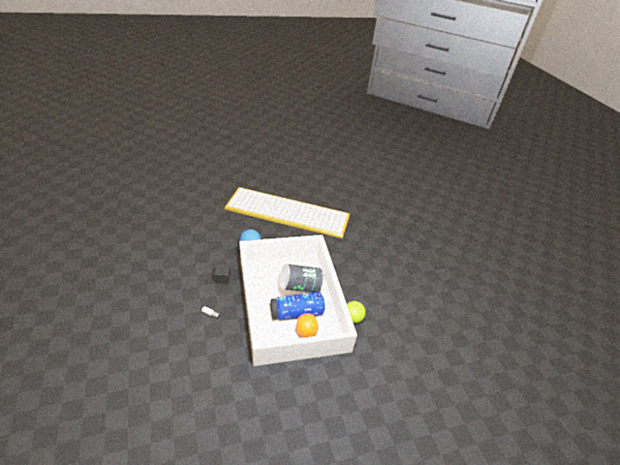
I'd like the distance from the camera to pixel (x=263, y=354). Report lengths in cm. Digits only. 102
Let me check the distance from pixel (x=263, y=354) to the can at (x=301, y=278). Report lengths in cm. Digits only. 23
Does the cube at (x=222, y=274) appear closer to the camera than the keyboard at (x=289, y=212) in this picture? yep
How much is the distance from the cube at (x=222, y=274) to the jar at (x=297, y=305)? Report lengths in cm. Digits only. 25
How much distance separates the camera from the can at (x=301, y=278)? Report lengths in cm. Digits only. 114
Need the camera-distance difference: pixel (x=283, y=230) minus the jar at (x=297, y=305). Report lengths in cm. Digits only. 32
What's the range from the camera to pixel (x=326, y=292)? Report lengths in cm. Digits only. 124
